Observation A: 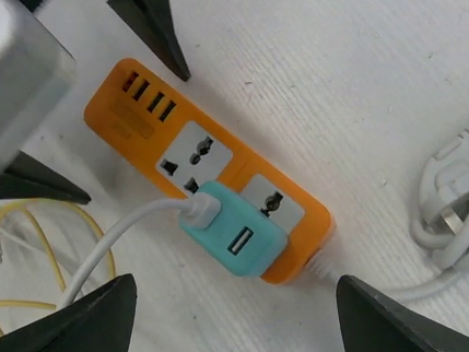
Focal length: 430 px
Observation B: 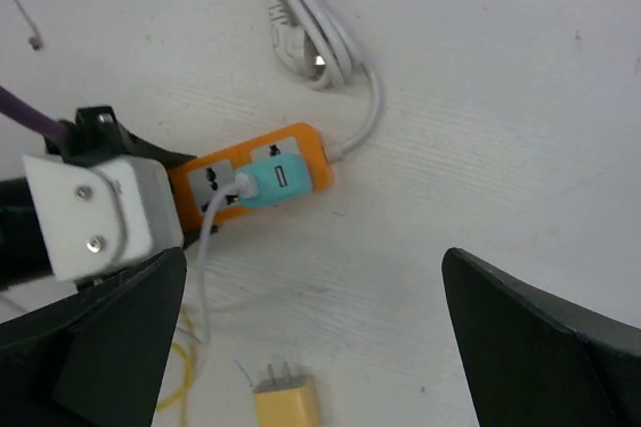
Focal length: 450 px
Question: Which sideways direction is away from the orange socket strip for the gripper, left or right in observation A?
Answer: right

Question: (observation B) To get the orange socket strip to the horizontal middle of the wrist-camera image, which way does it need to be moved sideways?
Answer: right

